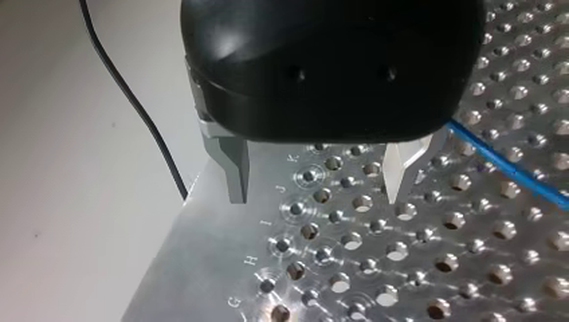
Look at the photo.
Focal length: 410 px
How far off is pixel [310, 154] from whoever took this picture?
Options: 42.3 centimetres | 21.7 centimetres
21.7 centimetres
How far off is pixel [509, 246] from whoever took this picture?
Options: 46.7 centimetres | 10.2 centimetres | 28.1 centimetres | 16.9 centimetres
16.9 centimetres
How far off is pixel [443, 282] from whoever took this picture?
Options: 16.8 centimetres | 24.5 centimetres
16.8 centimetres
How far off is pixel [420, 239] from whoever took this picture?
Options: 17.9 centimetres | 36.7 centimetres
17.9 centimetres
